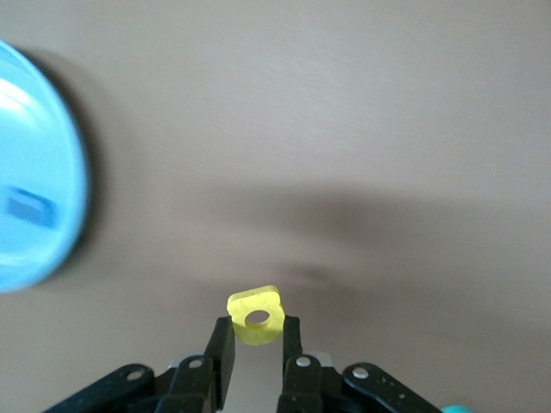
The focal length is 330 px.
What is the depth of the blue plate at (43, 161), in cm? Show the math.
True span ~ 15.1 cm
Edges: (44, 77), (44, 277)
Span in pixels = 277 - 77 = 200 px
Depth = focal length * true span / span in pixels = 330 * 15.1 / 200 = 24.9 cm
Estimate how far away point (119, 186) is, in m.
0.26
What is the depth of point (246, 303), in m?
0.15
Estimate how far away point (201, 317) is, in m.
0.27
